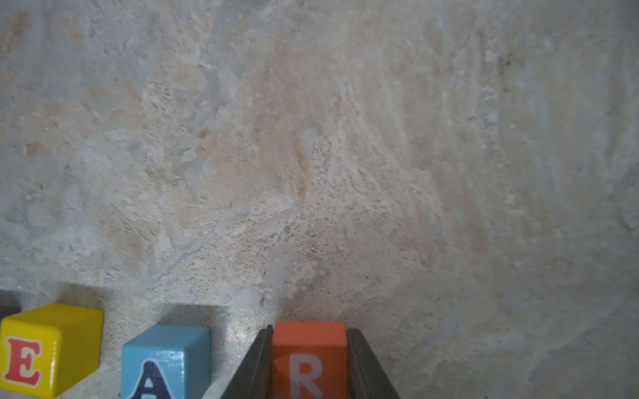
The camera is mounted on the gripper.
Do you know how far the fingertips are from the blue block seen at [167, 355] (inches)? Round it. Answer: 2in
